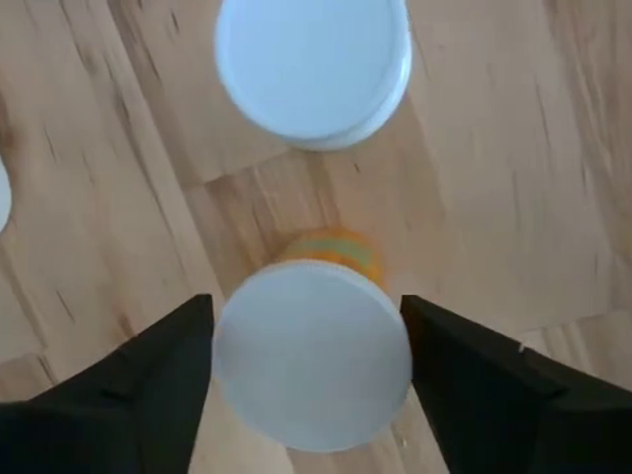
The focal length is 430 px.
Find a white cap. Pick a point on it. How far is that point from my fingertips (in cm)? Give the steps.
Where the fingertips would meet: at (312, 311), depth ≈ 10.9 cm
White cap: at (312, 349), depth ≈ 9.5 cm
Forward = object depth - fingertip depth = 9.5 - 10.9 = -1.4 cm
Right of the fingertips ≈ -0.1 cm
Down from the fingertips ≈ 0.6 cm
Total distance = √(forward² + right² + down²) = √((-1.4)² + (-0.1)² + 0.6²) = 1.5 cm
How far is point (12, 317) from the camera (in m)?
0.198
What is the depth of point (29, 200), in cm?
18.3
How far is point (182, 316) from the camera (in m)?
0.091
